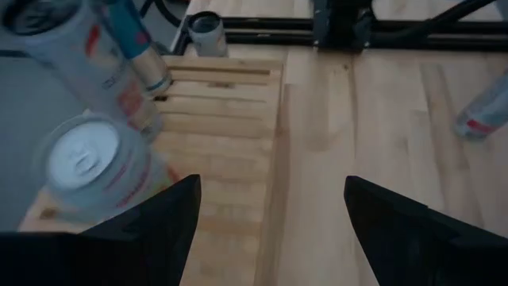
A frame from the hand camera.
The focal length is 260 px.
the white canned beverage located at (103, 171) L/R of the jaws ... left
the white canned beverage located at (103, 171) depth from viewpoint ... 173 millimeters
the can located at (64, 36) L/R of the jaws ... left
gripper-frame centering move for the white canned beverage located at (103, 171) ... left: 113 millimeters, then down: 21 millimeters
